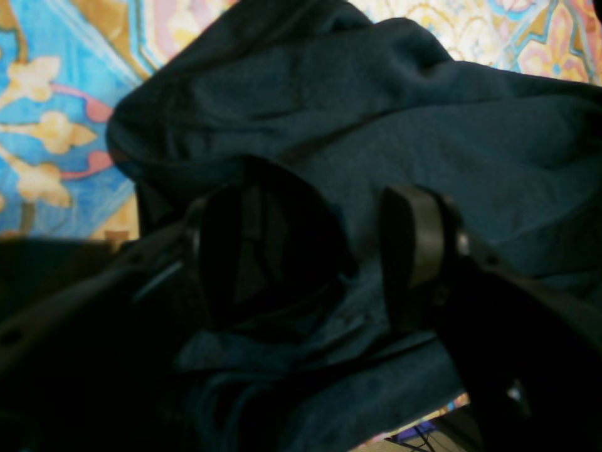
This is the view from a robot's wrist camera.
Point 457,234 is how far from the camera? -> approx. 7.6 cm
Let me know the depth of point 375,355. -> approx. 15.4 cm
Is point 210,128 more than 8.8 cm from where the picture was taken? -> yep
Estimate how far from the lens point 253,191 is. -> approx. 12.3 cm
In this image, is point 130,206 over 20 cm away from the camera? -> nope
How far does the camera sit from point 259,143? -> approx. 12.6 cm
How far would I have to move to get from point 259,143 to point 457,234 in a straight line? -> approx. 7.8 cm
